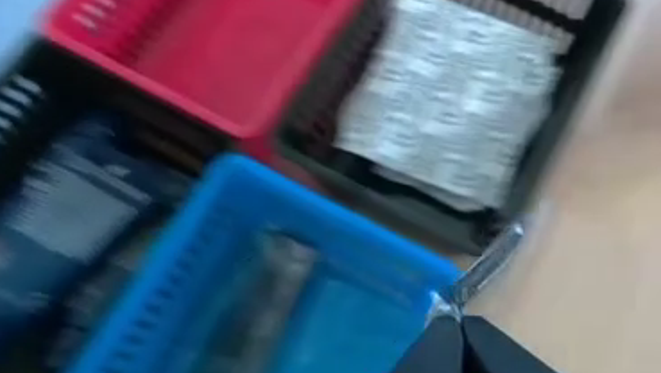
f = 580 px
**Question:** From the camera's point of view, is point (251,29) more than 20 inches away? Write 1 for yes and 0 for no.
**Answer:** 0

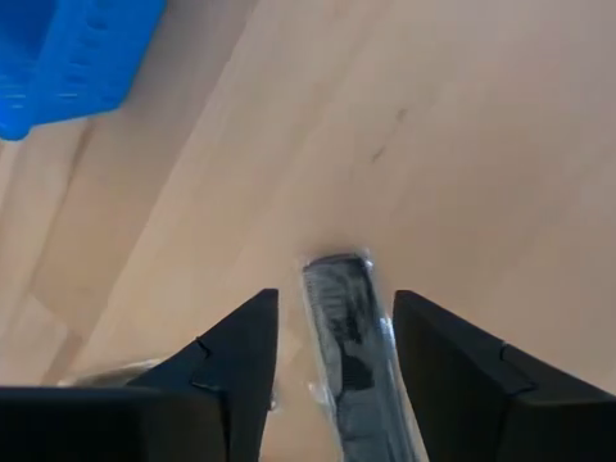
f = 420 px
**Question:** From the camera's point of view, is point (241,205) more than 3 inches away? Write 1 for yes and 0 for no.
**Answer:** 1

